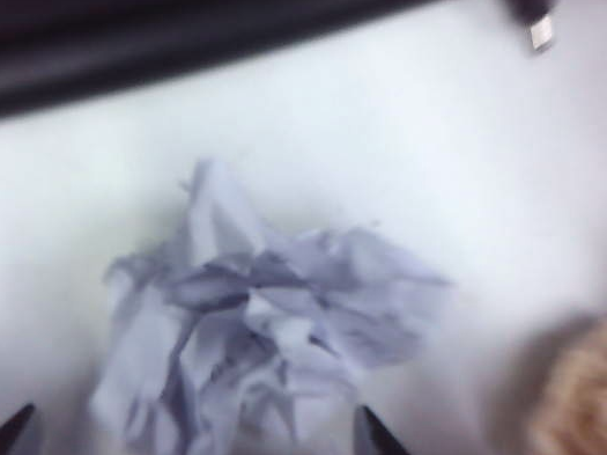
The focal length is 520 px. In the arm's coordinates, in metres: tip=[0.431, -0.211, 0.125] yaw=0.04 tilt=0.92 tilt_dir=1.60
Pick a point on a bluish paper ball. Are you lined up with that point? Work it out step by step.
Bluish paper ball: pixel (260, 345)
Going straight down, the gripper lands at: (200, 413)
Offset right in the image: about 0.013 m
Offset up in the image: about 0.015 m
Image right, in the arm's axes = (cos(yaw), sin(yaw)) = (cos(0.04), sin(0.04)) = (0.999, 0.040)
Image up, in the arm's axes = (-sin(yaw), cos(yaw)) = (-0.040, 0.999)
Move = offset right * image right + offset up * image up = 0.013 * (0.999, 0.040) + 0.015 * (-0.040, 0.999) = (0.012, 0.016) m
New position = tip + move = (0.431, -0.211) + (0.012, 0.016) = (0.443, -0.195) m
Distance to move = sqrt(0.012^2 + 0.016^2) = 0.02000 m
Lined up (within 0.02 m)? 0.02000 >= 0.02, so no
